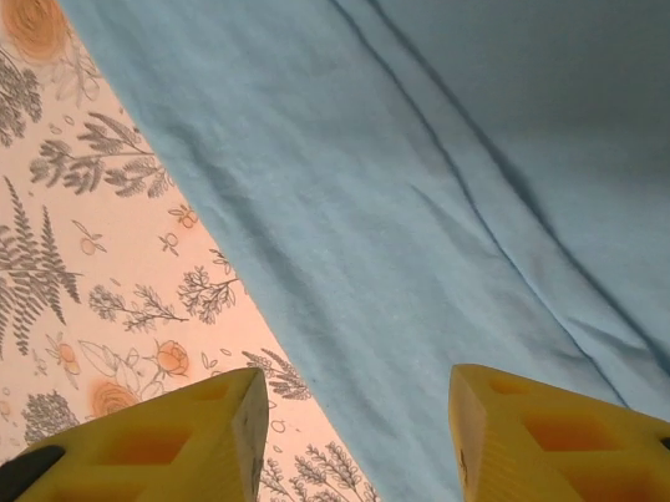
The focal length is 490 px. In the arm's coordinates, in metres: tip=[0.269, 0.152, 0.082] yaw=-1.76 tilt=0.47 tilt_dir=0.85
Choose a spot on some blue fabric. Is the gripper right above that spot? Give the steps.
Blue fabric: pixel (394, 259)
Going straight down, the gripper lands at: (445, 268)
Error right in the picture ≈ -0.017 m
Error up in the picture ≈ 0.001 m
Picture right, in the arm's axes = (cos(yaw), sin(yaw)) = (cos(-1.76), sin(-1.76)) = (-0.188, -0.982)
Picture up, in the arm's axes = (-sin(yaw), cos(yaw)) = (0.982, -0.188)
Move = error right × picture right + error up × picture up = -0.017 × (-0.188, -0.982) + 0.001 × (0.982, -0.188) = (0.004, 0.017) m
Goal = tip + move = (0.269, 0.152) + (0.004, 0.017) = (0.273, 0.169) m
Length of the move = √(0.004² + 0.017²) = 0.017 m
Lined up (within 0.02 m)? 0.017 < 0.02, so yes
